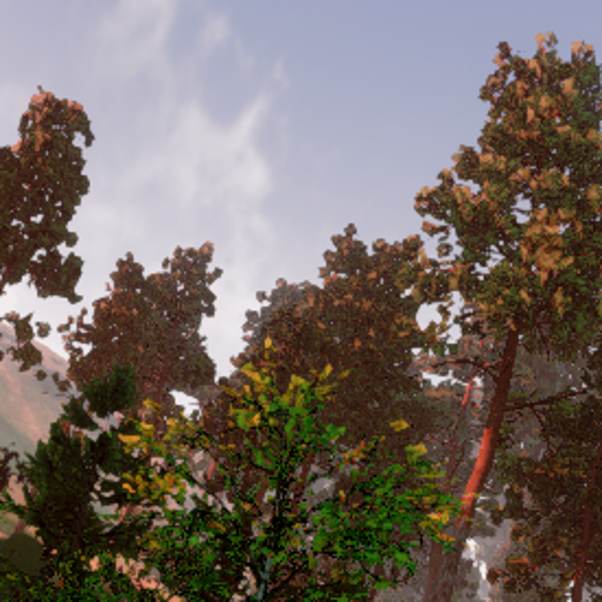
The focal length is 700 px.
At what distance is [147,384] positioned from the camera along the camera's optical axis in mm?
64414

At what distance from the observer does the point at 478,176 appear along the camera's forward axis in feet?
209

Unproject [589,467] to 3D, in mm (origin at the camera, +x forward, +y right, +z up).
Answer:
(55246, 19938, -12286)

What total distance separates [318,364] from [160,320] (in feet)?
47.4

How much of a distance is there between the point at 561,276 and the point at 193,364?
90.4 ft

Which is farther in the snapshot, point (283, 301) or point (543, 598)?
point (283, 301)

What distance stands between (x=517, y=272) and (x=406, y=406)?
1875cm

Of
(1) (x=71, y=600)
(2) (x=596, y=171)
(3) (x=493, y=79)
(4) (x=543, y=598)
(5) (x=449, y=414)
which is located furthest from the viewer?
(5) (x=449, y=414)

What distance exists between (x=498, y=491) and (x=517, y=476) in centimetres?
2246

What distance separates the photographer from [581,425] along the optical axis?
55.2 m

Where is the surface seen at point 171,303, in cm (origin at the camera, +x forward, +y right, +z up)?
(6122, -1158, -29)

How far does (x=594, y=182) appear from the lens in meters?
57.7

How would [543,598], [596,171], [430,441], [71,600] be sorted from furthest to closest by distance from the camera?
[430,441]
[596,171]
[543,598]
[71,600]

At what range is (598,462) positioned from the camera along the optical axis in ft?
177

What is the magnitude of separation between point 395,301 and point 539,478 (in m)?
20.1

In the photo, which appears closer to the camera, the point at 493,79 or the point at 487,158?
the point at 487,158

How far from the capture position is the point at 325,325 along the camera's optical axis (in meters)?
64.2

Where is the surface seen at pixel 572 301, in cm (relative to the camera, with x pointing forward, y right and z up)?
(5429, 1797, -39)

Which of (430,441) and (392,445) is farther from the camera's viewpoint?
(430,441)

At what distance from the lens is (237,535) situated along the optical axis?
71.0 feet

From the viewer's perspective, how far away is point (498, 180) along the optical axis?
6033cm

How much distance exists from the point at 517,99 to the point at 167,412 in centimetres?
3722

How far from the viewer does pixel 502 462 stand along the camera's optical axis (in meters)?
58.8
